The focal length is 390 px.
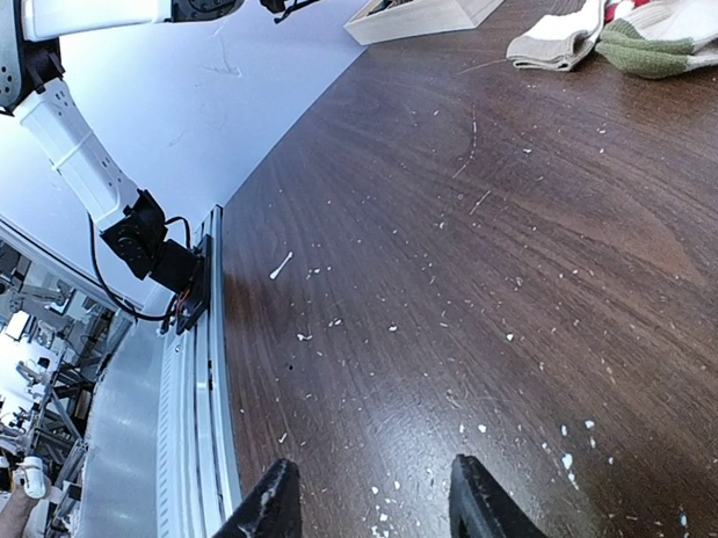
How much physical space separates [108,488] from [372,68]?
701mm

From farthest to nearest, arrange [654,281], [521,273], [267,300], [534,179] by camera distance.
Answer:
[267,300]
[534,179]
[521,273]
[654,281]

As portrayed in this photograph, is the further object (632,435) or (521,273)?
(521,273)

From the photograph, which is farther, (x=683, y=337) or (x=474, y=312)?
(x=474, y=312)

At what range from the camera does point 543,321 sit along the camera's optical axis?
155mm

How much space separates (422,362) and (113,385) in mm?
710

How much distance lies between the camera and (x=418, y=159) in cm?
29.3

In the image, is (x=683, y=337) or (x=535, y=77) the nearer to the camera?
(x=683, y=337)

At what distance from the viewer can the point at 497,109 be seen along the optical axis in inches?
10.02

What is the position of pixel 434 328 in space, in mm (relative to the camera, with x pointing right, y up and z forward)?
(38, -30, 196)

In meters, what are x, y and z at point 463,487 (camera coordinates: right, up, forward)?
(0.024, -0.052, 0.081)

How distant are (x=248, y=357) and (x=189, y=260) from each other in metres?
0.252

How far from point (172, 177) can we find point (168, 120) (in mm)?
105

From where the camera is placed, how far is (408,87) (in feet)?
1.246

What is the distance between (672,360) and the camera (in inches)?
4.19

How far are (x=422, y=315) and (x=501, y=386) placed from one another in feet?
0.210

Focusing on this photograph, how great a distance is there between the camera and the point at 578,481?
109 millimetres

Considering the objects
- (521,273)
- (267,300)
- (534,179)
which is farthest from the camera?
(267,300)

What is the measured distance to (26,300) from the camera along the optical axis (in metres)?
1.004

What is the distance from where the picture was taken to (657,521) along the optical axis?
82 millimetres

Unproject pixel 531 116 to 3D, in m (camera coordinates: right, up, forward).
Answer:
(0.111, 0.098, 0.224)

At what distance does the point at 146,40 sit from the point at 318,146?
383 mm

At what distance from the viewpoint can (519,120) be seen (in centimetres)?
23.2
